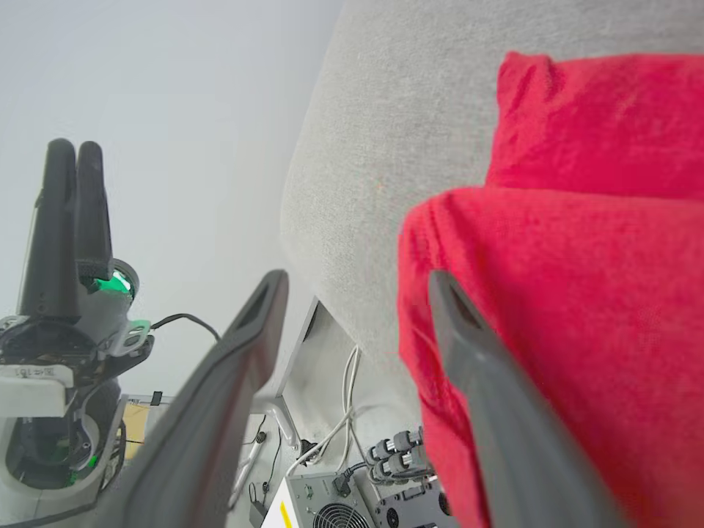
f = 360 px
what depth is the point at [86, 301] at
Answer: 20.2 cm
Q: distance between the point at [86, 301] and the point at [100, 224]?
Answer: 5.3 cm
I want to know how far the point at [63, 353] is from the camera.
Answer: 18.0 cm
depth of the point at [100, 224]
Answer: 22.7 cm
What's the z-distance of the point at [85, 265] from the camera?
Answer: 22.5 cm
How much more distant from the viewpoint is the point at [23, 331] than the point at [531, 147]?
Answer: 4.7 cm
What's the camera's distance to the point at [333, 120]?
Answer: 34.3 cm
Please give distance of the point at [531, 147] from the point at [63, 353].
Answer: 23.6 cm
